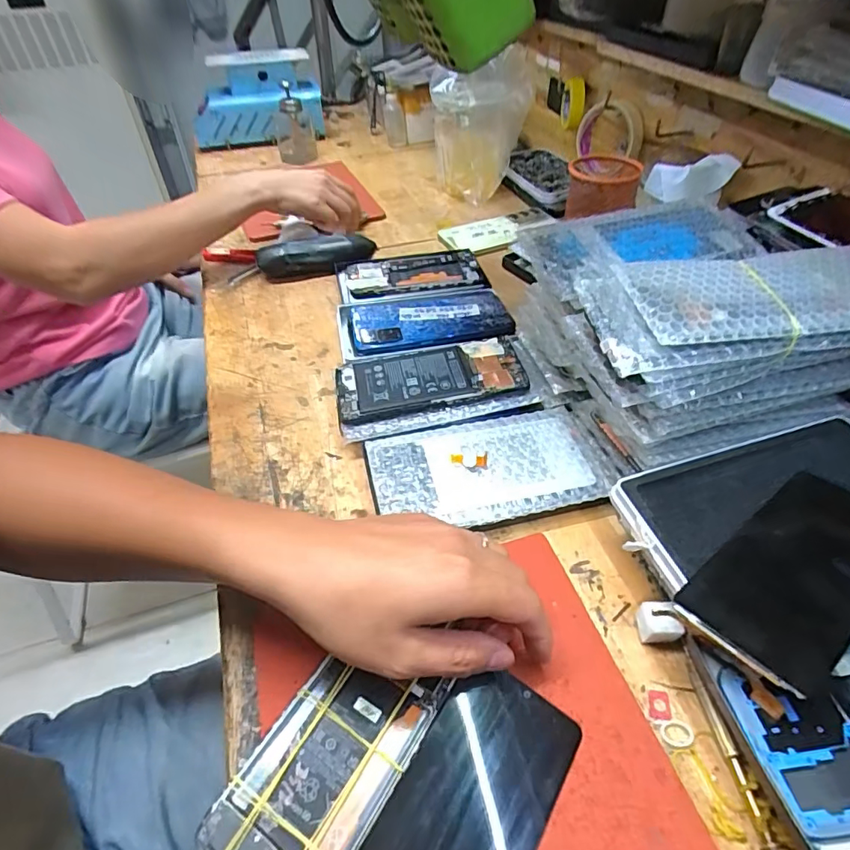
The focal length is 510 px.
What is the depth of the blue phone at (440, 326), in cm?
53.1
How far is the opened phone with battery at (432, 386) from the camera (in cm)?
44.5
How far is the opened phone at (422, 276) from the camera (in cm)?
60.4
